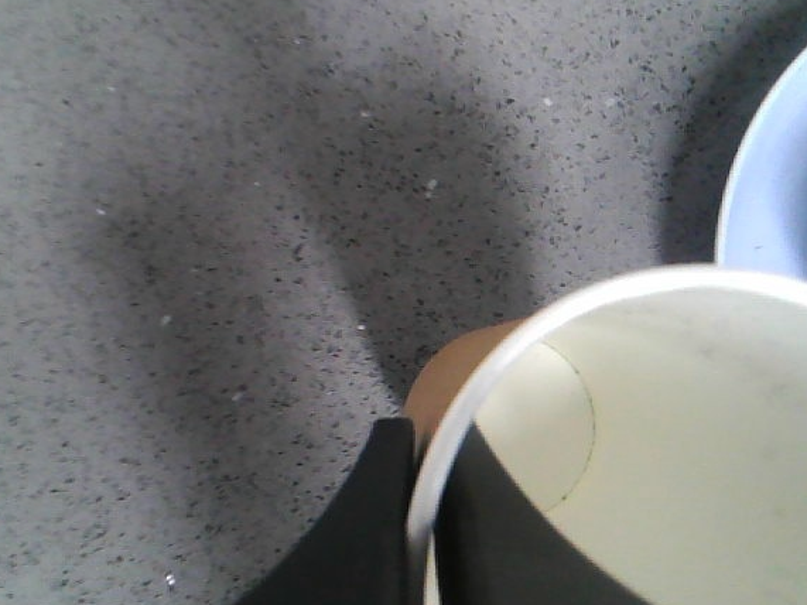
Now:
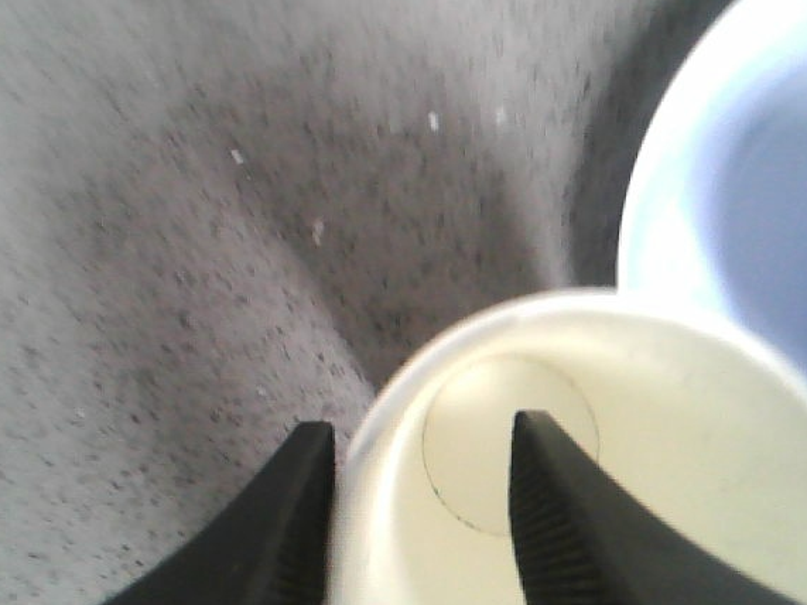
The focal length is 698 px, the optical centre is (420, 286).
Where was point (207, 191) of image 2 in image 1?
[338, 145]
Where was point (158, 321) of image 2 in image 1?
[282, 256]
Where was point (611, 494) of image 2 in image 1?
on the gripper
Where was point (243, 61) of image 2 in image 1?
[383, 34]
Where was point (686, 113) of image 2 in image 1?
[788, 111]
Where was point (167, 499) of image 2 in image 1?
[272, 418]
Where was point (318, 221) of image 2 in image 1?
[435, 181]
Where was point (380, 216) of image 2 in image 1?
[492, 183]
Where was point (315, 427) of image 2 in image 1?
on the gripper
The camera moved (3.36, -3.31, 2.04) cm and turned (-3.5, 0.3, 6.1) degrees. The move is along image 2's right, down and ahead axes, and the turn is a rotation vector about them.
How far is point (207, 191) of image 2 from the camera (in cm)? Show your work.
In image 1: (338, 145)
Lens distortion: small
Corrected for the turn = (338, 145) rotated by (3.5, -0.3, -6.1) degrees = (316, 110)
Disparity in x = 316 - 207 = 109 px
Pixels from centre = 316 - 420 = -104 px
Depth = (focal length · move right - pixels from centre · move ahead) / disparity = (698 · 3.36 - (-104) · 2.04) / 109 = (2345.28 - (-212.16)) / 109 = 2557.44 / 109 = 23.5 cm
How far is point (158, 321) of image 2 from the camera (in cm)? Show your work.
In image 1: (282, 256)
Lens distortion: small
Corrected for the turn = (282, 256) rotated by (3.5, -0.3, -6.1) degrees = (273, 228)
Disparity in x = 273 - 158 = 115 px
Pixels from centre = 273 - 420 = -147 px
Depth = (focal length · move right - pixels from centre · move ahead) / disparity = (698 · 3.36 - (-147) · 2.04) / 115 = (2345.28 - (-299.88)) / 115 = 2645.16 / 115 = 23.0 cm
